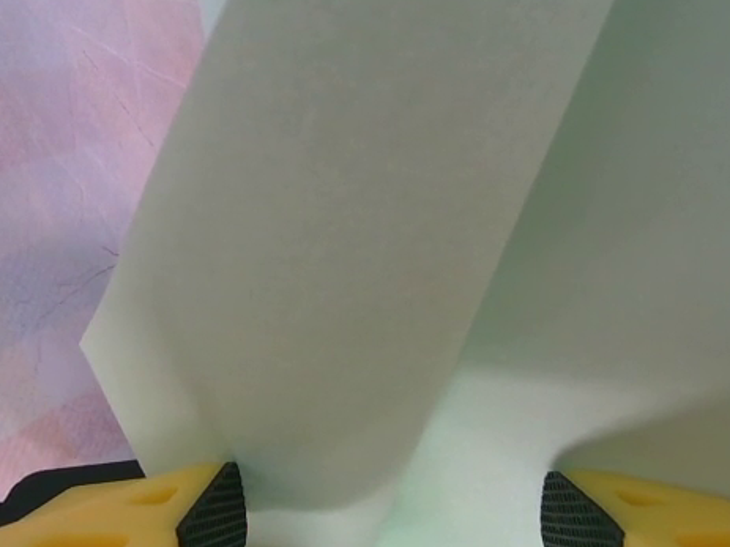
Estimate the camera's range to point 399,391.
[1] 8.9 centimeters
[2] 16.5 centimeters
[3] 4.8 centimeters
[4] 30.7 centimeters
1
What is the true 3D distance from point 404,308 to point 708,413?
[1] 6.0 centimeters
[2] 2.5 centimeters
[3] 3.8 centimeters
3
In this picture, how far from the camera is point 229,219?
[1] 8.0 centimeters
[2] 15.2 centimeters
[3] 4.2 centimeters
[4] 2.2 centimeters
1
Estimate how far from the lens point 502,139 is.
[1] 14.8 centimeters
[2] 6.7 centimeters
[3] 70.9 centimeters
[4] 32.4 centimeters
2
